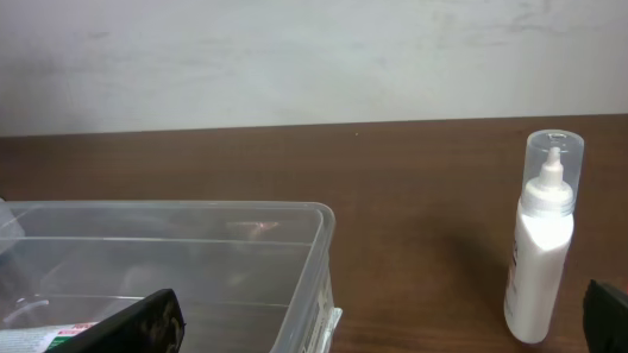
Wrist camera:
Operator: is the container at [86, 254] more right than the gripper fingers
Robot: no
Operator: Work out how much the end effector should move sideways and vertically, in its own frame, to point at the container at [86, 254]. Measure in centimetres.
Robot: left by 24.0 cm; down by 13.1 cm
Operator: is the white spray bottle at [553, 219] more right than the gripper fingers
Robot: yes
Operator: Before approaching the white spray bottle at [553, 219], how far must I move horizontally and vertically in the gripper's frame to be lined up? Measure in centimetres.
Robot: right by 10.6 cm; down by 4.7 cm
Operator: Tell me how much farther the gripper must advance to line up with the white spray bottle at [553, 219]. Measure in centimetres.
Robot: 11.7 cm
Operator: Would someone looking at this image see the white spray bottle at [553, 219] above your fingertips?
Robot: yes
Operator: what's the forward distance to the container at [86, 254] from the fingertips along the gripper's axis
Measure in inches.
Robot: 7.6 in
